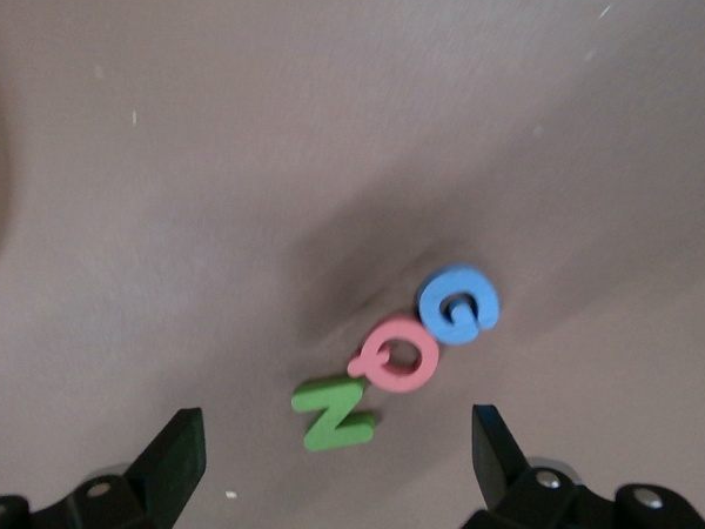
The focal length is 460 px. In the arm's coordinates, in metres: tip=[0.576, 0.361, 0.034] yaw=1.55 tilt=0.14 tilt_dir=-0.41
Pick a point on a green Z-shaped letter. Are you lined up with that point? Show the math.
Green Z-shaped letter: at (335, 429)
Spot straight below the gripper: (346, 369)
Gap right in the image ≈ -0.005 m
Gap up in the image ≈ -0.029 m
Image right, in the arm's axes = (cos(yaw), sin(yaw)) = (cos(1.55), sin(1.55)) = (0.021, 1.000)
Image up, in the arm's axes = (-sin(yaw), cos(yaw)) = (-1.000, 0.021)
Move = gap right * image right + gap up * image up = -0.005 * (0.021, 1.000) + (-0.029) * (-1.000, 0.021) = (0.029, -0.006) m
Goal = tip + move = (0.576, 0.361) + (0.029, -0.006) = (0.605, 0.355) m
Distance to move = sqrt(0.029^2 + (-0.006)^2) = 0.030 m
Lined up (within 0.02 m)? 0.030 >= 0.02, so no
